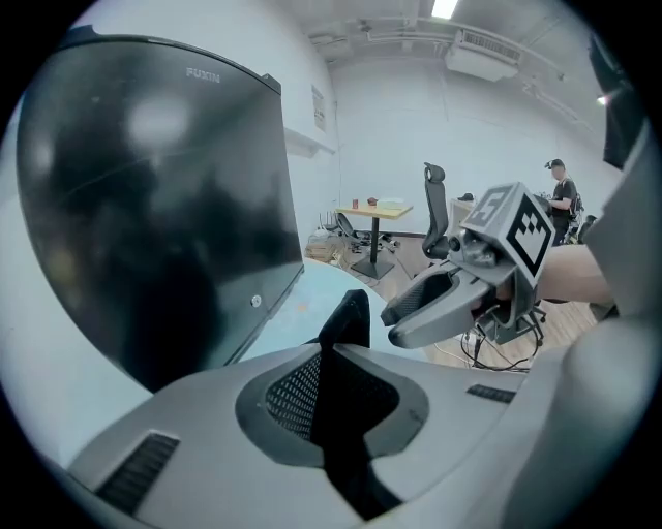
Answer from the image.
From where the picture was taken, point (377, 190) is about 94.5 inches away.
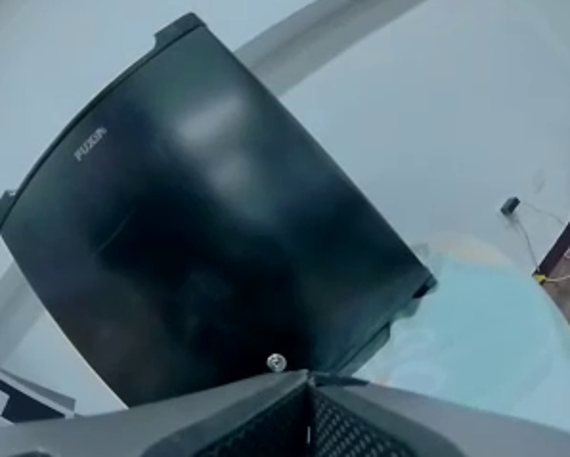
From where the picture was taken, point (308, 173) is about 12.5 inches away.
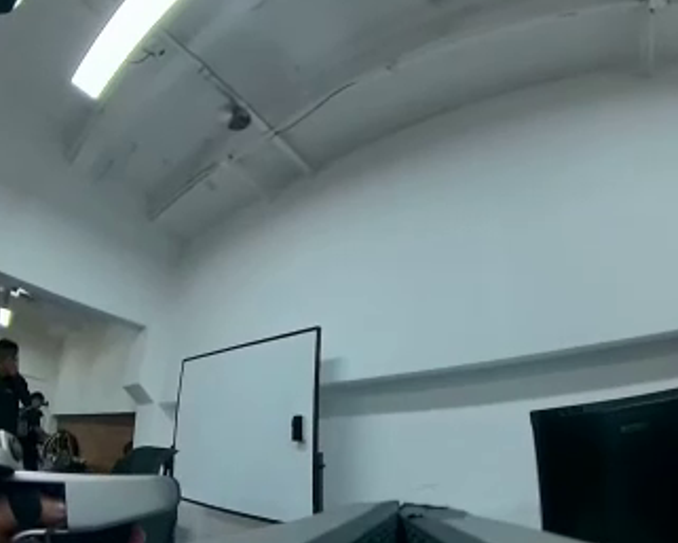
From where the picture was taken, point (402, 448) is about 49.2 inches away.
